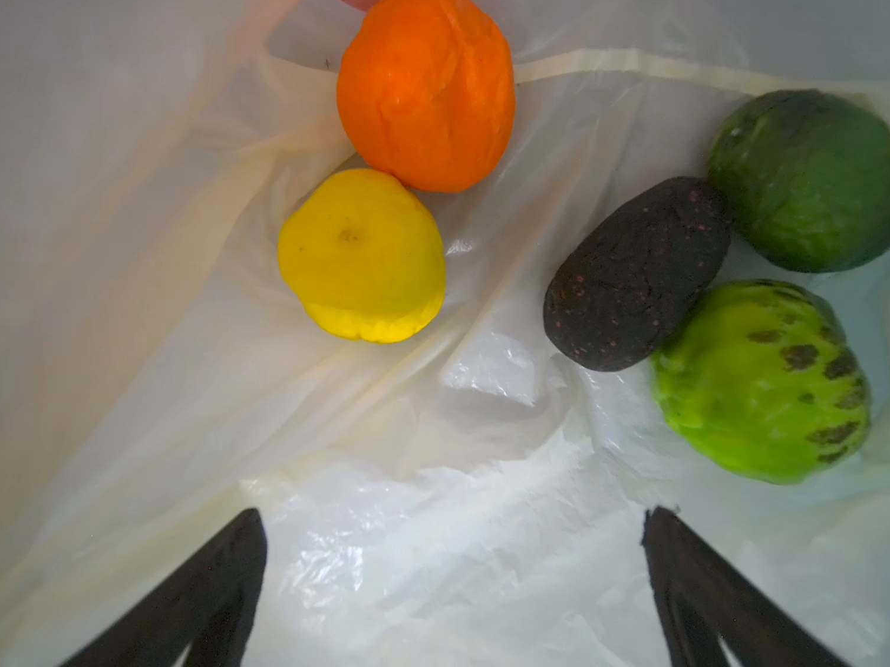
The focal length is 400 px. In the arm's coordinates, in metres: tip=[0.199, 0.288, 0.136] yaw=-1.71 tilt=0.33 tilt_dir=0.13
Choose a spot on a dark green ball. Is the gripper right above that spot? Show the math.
Dark green ball: pixel (808, 180)
Spot straight below the gripper: (472, 367)
Offset right in the image ≈ 0.129 m
Offset up in the image ≈ 0.085 m
Image right, in the arm's axes = (cos(yaw), sin(yaw)) = (cos(-1.71), sin(-1.71)) = (-0.139, -0.990)
Image up, in the arm's axes = (-sin(yaw), cos(yaw)) = (0.990, -0.139)
Move = offset right × image right + offset up × image up = 0.129 × (-0.139, -0.990) + 0.085 × (0.990, -0.139) = (0.066, -0.140) m
Goal = tip + move = (0.199, 0.288) + (0.066, -0.140) = (0.265, 0.148) m
Distance to move = √(0.066² + (-0.140)²) = 0.155 m
Lined up (within 0.02 m)? 0.155 ≥ 0.02, so no
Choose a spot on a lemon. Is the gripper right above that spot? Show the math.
Lemon: pixel (360, 256)
Spot straight below the gripper: (472, 367)
Offset right in the image ≈ -0.040 m
Offset up in the image ≈ 0.058 m
Image right, in the arm's axes = (cos(yaw), sin(yaw)) = (cos(-1.71), sin(-1.71)) = (-0.139, -0.990)
Image up, in the arm's axes = (-sin(yaw), cos(yaw)) = (0.990, -0.139)
Move = offset right × image right + offset up × image up = -0.040 × (-0.139, -0.990) + 0.058 × (0.990, -0.139) = (0.063, 0.032) m
Goal = tip + move = (0.199, 0.288) + (0.063, 0.032) = (0.262, 0.320) m
Distance to move = √(0.063² + 0.032²) = 0.071 m
Lined up (within 0.02 m)? 0.071 ≥ 0.02, so no
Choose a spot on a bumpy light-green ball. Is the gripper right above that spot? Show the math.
Bumpy light-green ball: pixel (760, 382)
Spot straight below the gripper: (472, 367)
Offset right in the image ≈ 0.108 m
Offset up in the image ≈ 0.015 m (measured in the arm's xy plane; from this camera angle, the point appears below the landing spot)
Image right, in the arm's axes = (cos(yaw), sin(yaw)) = (cos(-1.71), sin(-1.71)) = (-0.139, -0.990)
Image up, in the arm's axes = (-sin(yaw), cos(yaw)) = (0.990, -0.139)
Move = offset right × image right + offset up × image up = 0.108 × (-0.139, -0.990) + 0.015 × (0.990, -0.139) = (0.000, -0.109) m
Goal = tip + move = (0.199, 0.288) + (0.000, -0.109) = (0.199, 0.179) m
Distance to move = √(0.000² + (-0.109)²) = 0.109 m
Lined up (within 0.02 m)? 0.109 ≥ 0.02, so no
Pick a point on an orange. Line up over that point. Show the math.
Orange: pixel (425, 85)
Spot straight below the gripper: (472, 367)
Offset right in the image ≈ -0.014 m
Offset up in the image ≈ 0.114 m
Image right, in the arm's axes = (cos(yaw), sin(yaw)) = (cos(-1.71), sin(-1.71)) = (-0.139, -0.990)
Image up, in the arm's axes = (-sin(yaw), cos(yaw)) = (0.990, -0.139)
Move = offset right × image right + offset up × image up = -0.014 × (-0.139, -0.990) + 0.114 × (0.990, -0.139) = (0.115, -0.002) m
Goal = tip + move = (0.199, 0.288) + (0.115, -0.002) = (0.314, 0.286) m
Distance to move = √(0.115² + (-0.002)²) = 0.115 m
Already lined up (within 0.02 m)? 0.115 ≥ 0.02, so no
